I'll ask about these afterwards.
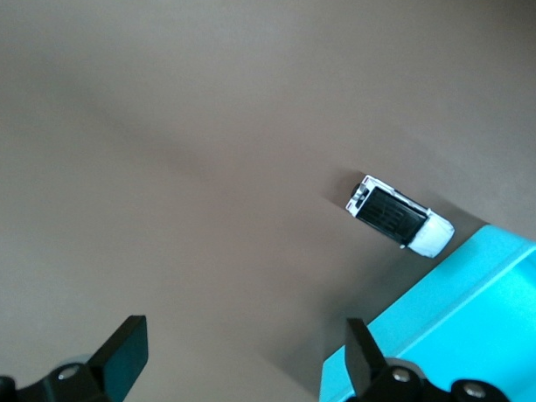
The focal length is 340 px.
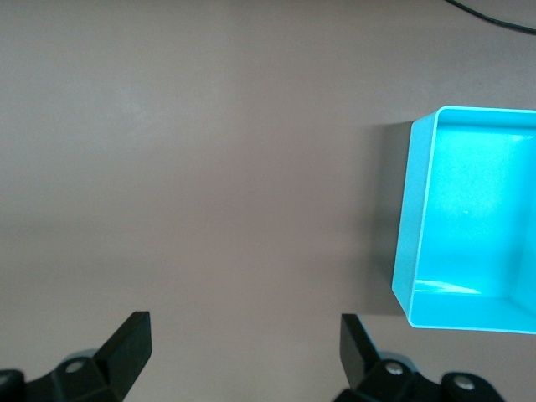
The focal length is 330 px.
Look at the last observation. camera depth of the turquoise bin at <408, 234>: 19.4 inches
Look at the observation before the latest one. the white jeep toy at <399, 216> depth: 14.3 inches
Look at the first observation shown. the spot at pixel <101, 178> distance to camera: 17.3 inches
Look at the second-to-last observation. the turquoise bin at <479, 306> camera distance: 15.8 inches
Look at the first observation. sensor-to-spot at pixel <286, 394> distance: 18.5 inches
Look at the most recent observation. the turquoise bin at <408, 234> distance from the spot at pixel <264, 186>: 9.5 inches
